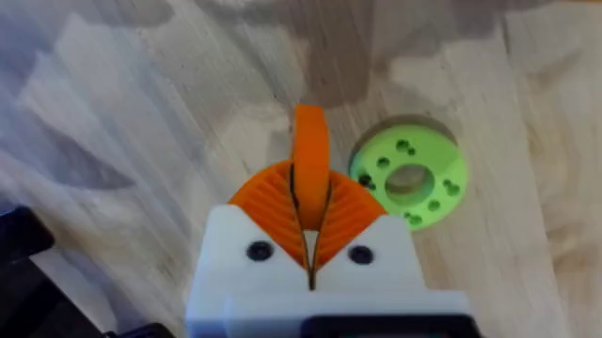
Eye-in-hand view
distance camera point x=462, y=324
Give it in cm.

Somewhere near 9.2 centimetres.

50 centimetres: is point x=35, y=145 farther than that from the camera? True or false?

False.

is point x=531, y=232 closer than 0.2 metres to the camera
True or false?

False.

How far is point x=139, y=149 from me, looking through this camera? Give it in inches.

Close to 11.0 inches.

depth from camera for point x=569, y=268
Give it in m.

Approximately 0.317 metres.

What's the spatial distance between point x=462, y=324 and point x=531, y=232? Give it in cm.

Roughly 26.4 centimetres in a straight line.

